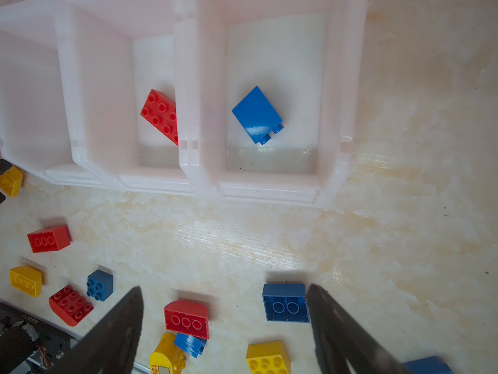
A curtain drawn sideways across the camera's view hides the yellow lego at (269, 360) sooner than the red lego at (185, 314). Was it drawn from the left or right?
Right

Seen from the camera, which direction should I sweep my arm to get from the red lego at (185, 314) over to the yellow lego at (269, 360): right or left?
Right

